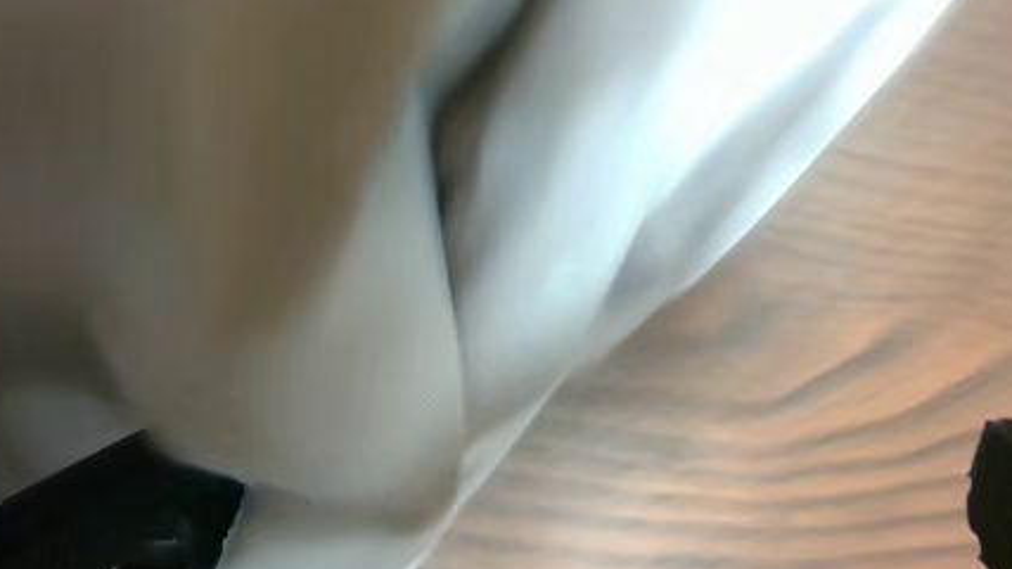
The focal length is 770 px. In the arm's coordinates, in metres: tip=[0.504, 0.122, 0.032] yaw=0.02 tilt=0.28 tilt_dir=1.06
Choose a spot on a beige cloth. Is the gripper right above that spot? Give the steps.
Beige cloth: pixel (349, 86)
Going straight down, the gripper lands at: (574, 325)
Offset right in the picture ≈ -0.035 m
Offset up in the picture ≈ 0.041 m
Picture right, in the arm's axes = (cos(yaw), sin(yaw)) = (cos(0.02), sin(0.02)) = (1.000, 0.020)
Picture up, in the arm's axes = (-sin(yaw), cos(yaw)) = (-0.020, 1.000)
Move = offset right · picture right + offset up · picture up = -0.035 · (1.000, 0.020) + 0.041 · (-0.020, 1.000) = (-0.036, 0.040) m
Goal = tip + move = (0.504, 0.122) + (-0.036, 0.040) = (0.468, 0.162) m
Length of the move = √((-0.036)² + 0.040²) = 0.054 m
Lined up (within 0.02 m)? 0.054 ≥ 0.02, so no
